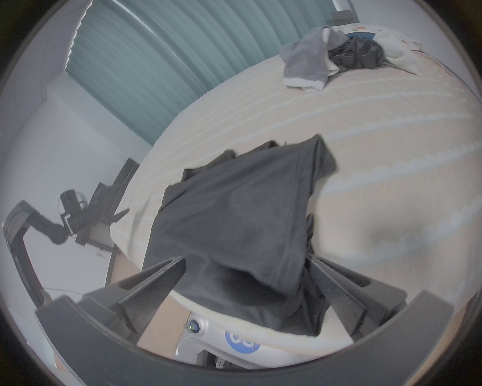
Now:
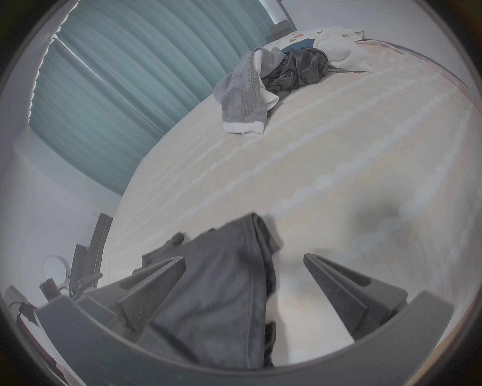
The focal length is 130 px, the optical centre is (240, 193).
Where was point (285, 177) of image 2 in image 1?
[341, 117]
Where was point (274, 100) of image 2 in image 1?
[335, 70]
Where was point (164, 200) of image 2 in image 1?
[212, 134]
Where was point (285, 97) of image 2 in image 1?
[343, 72]
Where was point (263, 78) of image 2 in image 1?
[328, 50]
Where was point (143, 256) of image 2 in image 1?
[186, 170]
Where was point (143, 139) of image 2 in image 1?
[185, 94]
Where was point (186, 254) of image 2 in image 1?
[242, 158]
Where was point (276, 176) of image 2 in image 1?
[333, 116]
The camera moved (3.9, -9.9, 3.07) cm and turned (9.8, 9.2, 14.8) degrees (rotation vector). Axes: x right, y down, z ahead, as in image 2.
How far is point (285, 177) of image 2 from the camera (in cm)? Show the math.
Same point in image 1: (341, 117)
Lens distortion: too large to triangulate
Estimated depth ≈ 16.4 cm
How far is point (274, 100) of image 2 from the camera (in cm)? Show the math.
Same point in image 1: (335, 70)
Lens distortion: too large to triangulate
Estimated depth ≈ 24.1 cm
